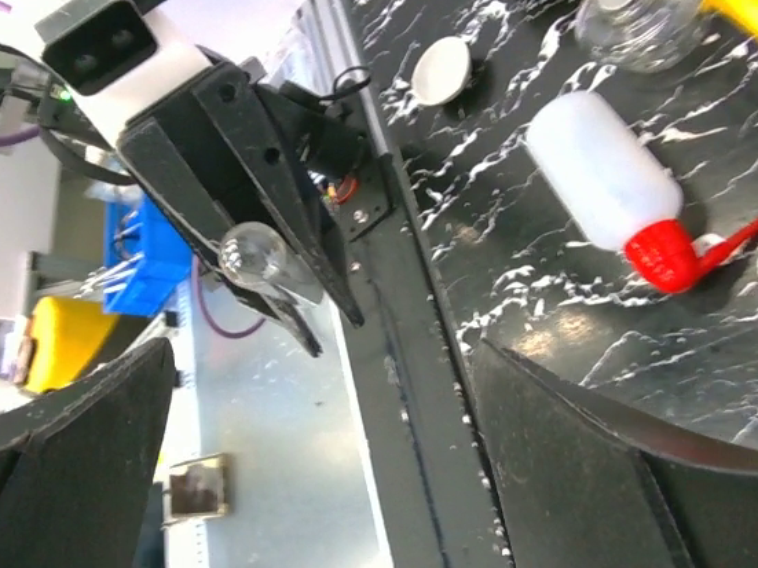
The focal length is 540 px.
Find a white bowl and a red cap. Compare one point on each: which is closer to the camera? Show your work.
White bowl: pixel (440, 74), depth ≈ 51.1 cm
Red cap: pixel (661, 253), depth ≈ 31.1 cm
Depths: 31.1 < 51.1
Closer: red cap
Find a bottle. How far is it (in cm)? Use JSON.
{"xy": [643, 19], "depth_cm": 33.0}
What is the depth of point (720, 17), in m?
0.348
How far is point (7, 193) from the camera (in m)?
2.122
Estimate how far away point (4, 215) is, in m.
2.080
